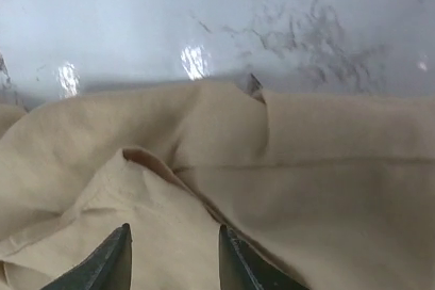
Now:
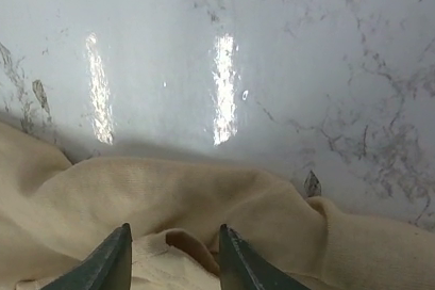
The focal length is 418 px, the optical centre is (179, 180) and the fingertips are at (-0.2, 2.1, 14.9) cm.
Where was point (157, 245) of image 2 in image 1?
[116, 163]
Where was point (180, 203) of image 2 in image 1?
[136, 128]
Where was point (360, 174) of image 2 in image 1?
[293, 65]
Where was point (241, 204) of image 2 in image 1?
[193, 114]
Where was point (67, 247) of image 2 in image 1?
[39, 200]
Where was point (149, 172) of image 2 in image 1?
[104, 103]
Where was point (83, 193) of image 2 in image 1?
[44, 134]
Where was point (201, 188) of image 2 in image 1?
[154, 109]
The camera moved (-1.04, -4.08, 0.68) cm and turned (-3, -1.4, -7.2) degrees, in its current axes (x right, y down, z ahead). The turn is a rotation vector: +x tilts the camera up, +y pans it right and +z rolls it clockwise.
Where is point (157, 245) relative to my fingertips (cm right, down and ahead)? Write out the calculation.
Same point in image 1: (116, 163)
Lens distortion: small
With the camera's turn undone = (116, 163) rotated by (3, 1.4, 7.2) degrees = (130, 134)
Parallax in y = 134 − 245 = -111 px
Pixels from centre = 134 − 180 = -46 px
Depth = (focal length × move down − pixels from centre × move ahead) ÷ parallax = (418 × (-4.08) − (-46) × 0.68) ÷ (-111) = (-1705.44 − (-31.28)) ÷ (-111) = -1674.16 ÷ (-111) = 15.1 cm
Right of the camera = (x − centre x) × depth ÷ focal length = (157 − 179) × 15.1 ÷ 418 = -0.8 cm
Down from the camera = (y − centre y) × depth ÷ focal length = (245 − 180) × 15.1 ÷ 418 = 2.3 cm
Offset = (right, down, depth) − fingertips = (-0.8, 2.3, 15.1) − (-0.2, 2.1, 14.9) = (-0.6, 0.2, 0.2) cm
Between the fingers? yes
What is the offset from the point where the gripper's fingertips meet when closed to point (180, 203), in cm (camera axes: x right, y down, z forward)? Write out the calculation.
Same point in image 1: (136, 128)
Lens distortion: small
With the camera's turn undone = (136, 128) rotated by (3, 1.4, 7.2) degrees = (154, 101)
Parallax in y = 101 − 203 = -102 px
Pixels from centre = 101 − 180 = -79 px
Depth = (focal length × move down − pixels from centre × move ahead) ÷ parallax = (418 × (-4.08) − (-79) × 0.68) ÷ (-102) = (-1705.44 − (-53.72)) ÷ (-102) = -1651.72 ÷ (-102) = 16.2 cm
Right of the camera = (x − centre x) × depth ÷ focal length = (180 − 179) × 16.2 ÷ 418 = 0.0 cm
Down from the camera = (y − centre y) × depth ÷ focal length = (203 − 180) × 16.2 ÷ 418 = 0.9 cm
Offset = (right, down, depth) − fingertips = (0.0, 0.9, 16.2) − (-0.2, 2.1, 14.9) = (0.2, -1.2, 1.3) cm
Between the fingers? no
